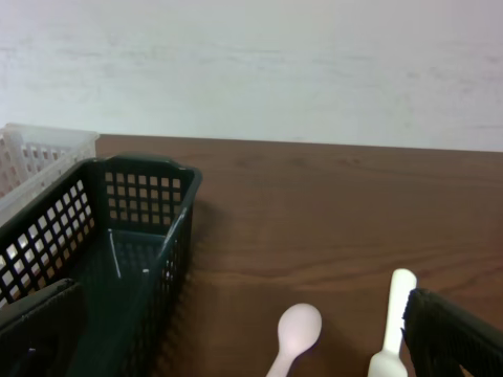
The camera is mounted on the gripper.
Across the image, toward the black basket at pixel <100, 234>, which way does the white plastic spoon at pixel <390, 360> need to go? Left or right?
left
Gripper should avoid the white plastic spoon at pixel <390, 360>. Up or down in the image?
up
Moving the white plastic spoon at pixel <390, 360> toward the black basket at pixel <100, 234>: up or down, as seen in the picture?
up
